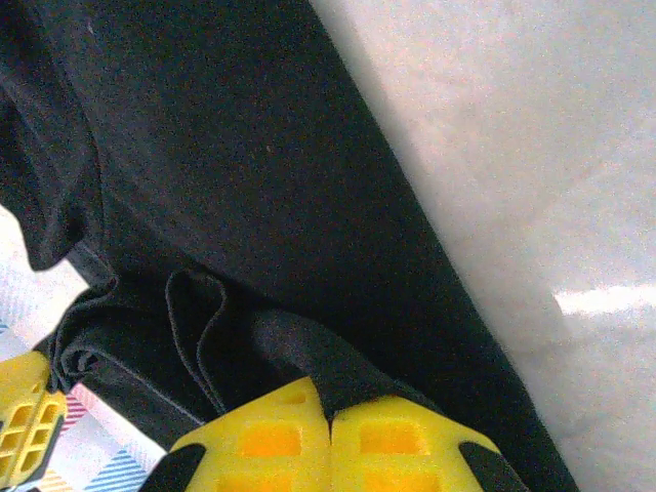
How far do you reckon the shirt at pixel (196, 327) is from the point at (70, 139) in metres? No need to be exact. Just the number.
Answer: 0.09
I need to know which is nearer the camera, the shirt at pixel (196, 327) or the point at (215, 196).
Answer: point at (215, 196)
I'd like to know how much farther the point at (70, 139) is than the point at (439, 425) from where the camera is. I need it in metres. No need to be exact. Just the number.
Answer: 0.10
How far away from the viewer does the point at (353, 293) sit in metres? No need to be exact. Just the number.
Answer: 0.12
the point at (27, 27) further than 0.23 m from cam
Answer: No
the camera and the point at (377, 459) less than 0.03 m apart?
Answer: No
